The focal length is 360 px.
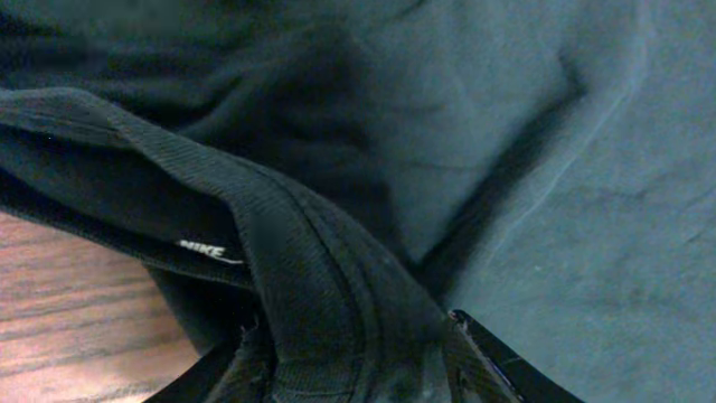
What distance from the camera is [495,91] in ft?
0.45

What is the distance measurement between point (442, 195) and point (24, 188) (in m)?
0.12

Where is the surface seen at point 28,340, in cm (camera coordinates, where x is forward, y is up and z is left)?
(9.4, -3.6, 8.7)

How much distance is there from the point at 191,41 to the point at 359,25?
5.3 cm

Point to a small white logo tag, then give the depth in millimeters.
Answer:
[210, 251], 103 millimeters

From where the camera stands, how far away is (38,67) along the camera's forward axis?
9.6 cm

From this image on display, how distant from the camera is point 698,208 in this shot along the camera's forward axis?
0.17 meters

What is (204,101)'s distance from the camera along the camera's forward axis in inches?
4.18

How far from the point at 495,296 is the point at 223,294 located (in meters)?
0.09

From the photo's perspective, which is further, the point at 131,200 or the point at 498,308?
the point at 498,308

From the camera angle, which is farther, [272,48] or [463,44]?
[463,44]

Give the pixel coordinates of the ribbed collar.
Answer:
(302,258)

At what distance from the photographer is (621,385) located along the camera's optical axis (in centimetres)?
15.1

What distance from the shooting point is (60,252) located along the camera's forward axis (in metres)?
0.10

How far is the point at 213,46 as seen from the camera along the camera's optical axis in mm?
109

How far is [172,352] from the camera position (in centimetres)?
10.4

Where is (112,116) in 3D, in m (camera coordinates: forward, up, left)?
(0.092, 0.022, 0.063)

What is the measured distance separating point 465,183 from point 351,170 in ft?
0.14

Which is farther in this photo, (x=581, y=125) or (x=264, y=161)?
(x=581, y=125)
